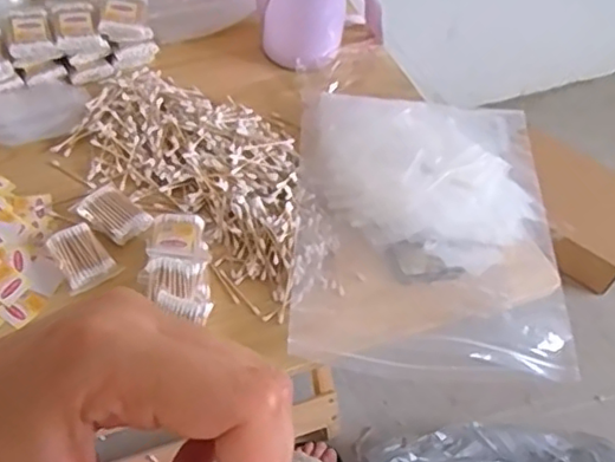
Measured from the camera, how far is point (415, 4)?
1.452 m

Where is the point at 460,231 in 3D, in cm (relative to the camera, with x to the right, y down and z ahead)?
(16.2, 0.4, 76.2)

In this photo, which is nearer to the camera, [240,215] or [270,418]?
[270,418]

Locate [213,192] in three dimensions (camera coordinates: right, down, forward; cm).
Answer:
(-10.8, -4.1, 77.7)

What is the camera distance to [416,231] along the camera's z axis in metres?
0.750

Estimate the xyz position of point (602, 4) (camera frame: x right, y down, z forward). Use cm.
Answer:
(63.0, -47.7, 164.6)

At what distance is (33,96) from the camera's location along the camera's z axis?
842 millimetres

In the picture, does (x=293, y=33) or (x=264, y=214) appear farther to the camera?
(x=293, y=33)

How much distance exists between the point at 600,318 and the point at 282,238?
0.883m

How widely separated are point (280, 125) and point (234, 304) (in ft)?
0.875

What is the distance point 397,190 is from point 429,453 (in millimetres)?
523

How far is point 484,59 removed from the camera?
5.248 feet

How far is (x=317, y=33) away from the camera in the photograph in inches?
36.36

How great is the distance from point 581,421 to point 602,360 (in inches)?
5.24

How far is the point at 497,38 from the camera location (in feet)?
5.152

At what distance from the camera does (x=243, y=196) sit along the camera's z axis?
0.760 meters

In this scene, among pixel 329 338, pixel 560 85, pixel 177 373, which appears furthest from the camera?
pixel 560 85

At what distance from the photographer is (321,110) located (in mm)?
867

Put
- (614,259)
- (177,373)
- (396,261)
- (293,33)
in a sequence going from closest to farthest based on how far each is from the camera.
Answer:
(177,373)
(396,261)
(293,33)
(614,259)

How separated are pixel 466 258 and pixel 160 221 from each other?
32.8 centimetres

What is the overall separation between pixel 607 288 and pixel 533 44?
57.9 centimetres

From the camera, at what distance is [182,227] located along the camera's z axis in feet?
2.338

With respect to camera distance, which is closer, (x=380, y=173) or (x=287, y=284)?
(x=287, y=284)
